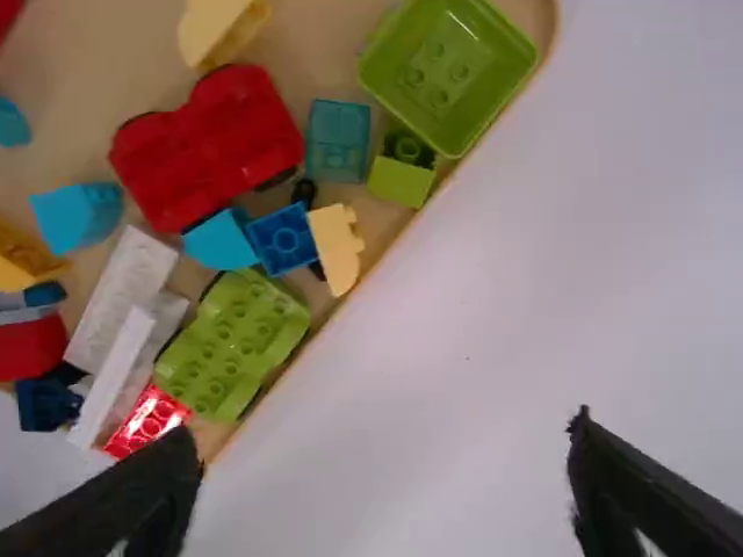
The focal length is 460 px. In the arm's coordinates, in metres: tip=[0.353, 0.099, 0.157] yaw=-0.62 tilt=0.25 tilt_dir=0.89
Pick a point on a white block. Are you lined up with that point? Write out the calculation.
White block: at (123, 296)
Going straight down, the gripper lands at: (377, 276)
Gap right in the image ≈ -0.147 m
Gap up in the image ≈ -0.007 m
Image right, in the arm's axes = (cos(yaw), sin(yaw)) = (cos(-0.62), sin(-0.62)) = (0.814, -0.581)
Image up, in the arm's axes = (-sin(yaw), cos(yaw)) = (0.581, 0.814)
Move = gap right * image right + gap up * image up = -0.147 * (0.814, -0.581) + (-0.007) * (0.581, 0.814) = (-0.124, 0.080) m
Target = tip + move = (0.353, 0.099) + (-0.124, 0.080) = (0.229, 0.179) m
Length of the move = sqrt((-0.124)^2 + 0.080^2) = 0.148 m
Lined up (within 0.02 m)? 0.148 >= 0.02, so no
